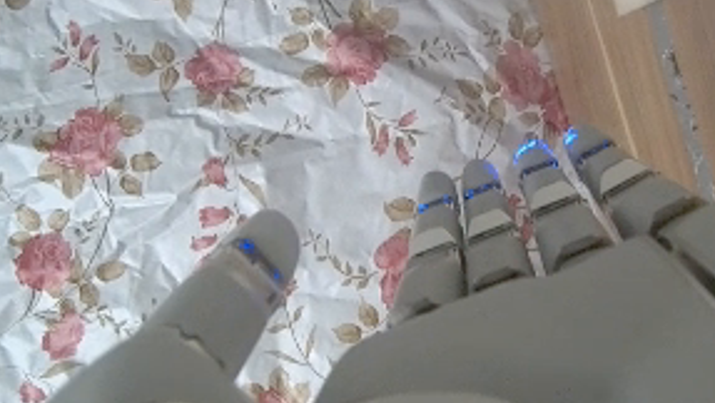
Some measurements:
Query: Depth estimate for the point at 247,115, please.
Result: around 52.2 cm
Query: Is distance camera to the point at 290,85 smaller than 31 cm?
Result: no
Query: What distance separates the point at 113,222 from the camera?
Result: around 54.1 cm
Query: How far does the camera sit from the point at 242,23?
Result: around 52.2 cm
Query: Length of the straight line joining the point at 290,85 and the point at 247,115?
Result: around 4.4 cm
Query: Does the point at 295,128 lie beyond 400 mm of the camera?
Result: yes
